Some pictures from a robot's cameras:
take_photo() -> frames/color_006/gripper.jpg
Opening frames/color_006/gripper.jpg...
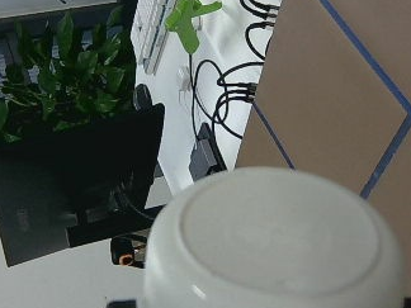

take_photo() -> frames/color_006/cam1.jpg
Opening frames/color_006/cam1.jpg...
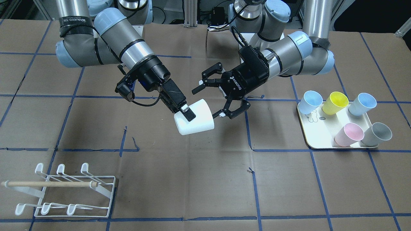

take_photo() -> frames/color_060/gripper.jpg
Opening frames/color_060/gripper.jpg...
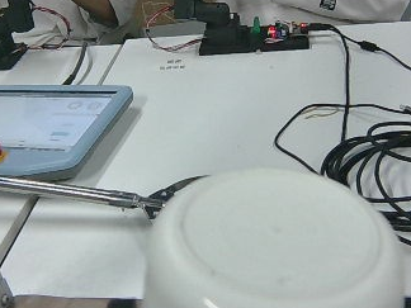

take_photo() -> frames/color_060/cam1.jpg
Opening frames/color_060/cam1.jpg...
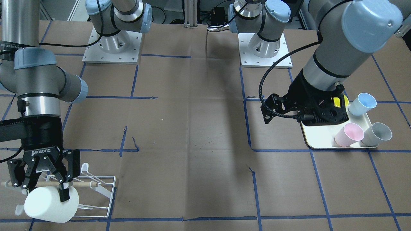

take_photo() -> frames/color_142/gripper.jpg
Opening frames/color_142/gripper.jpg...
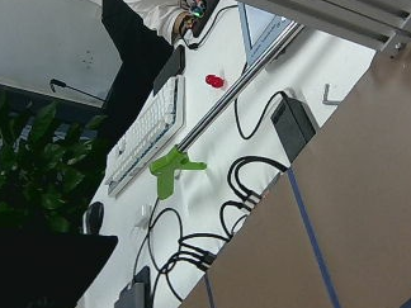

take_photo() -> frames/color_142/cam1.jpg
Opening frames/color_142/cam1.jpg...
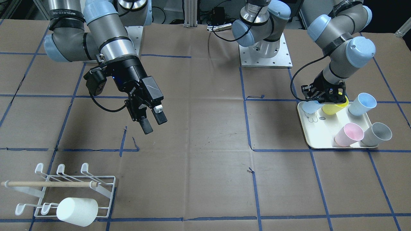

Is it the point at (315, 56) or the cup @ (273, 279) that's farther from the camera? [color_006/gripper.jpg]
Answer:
point at (315, 56)
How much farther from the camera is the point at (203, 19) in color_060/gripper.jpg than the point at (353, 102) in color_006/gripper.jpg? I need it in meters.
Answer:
0.419
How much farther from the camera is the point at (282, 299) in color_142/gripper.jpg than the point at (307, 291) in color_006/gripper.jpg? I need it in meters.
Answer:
0.589
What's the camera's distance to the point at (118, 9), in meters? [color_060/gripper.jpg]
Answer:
1.425
